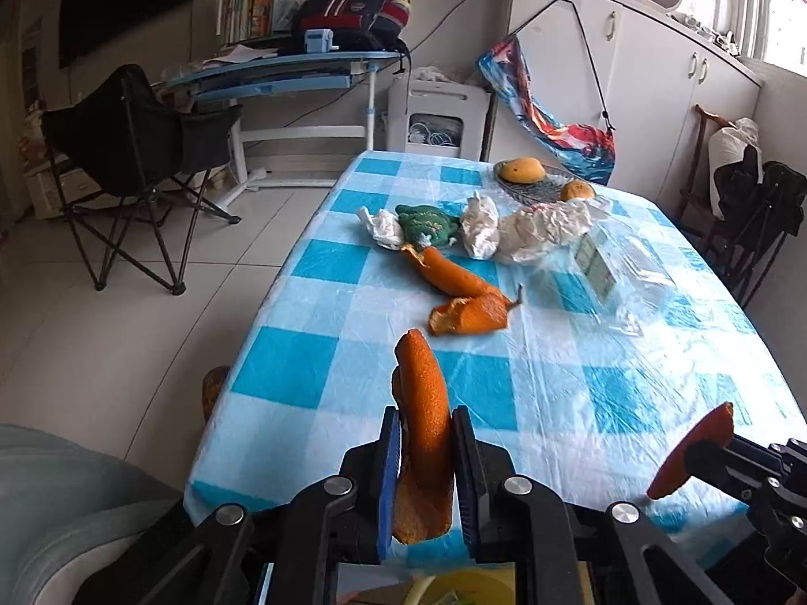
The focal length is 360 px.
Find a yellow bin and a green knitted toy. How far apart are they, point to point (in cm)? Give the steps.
Yellow bin: at (476, 587), depth ≈ 41.3 cm
Green knitted toy: at (425, 225), depth ≈ 28.7 cm
Offset in the image plane ≈ 47.0 cm
Depth offset = 41.3 − 28.7 = 12.6 cm
Distance = √(offset in the image plane² + depth offset²) = √(47.0² + 12.6²) = 48.7 cm
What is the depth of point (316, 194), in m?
1.308
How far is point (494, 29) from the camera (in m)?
0.996
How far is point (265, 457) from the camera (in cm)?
15.6
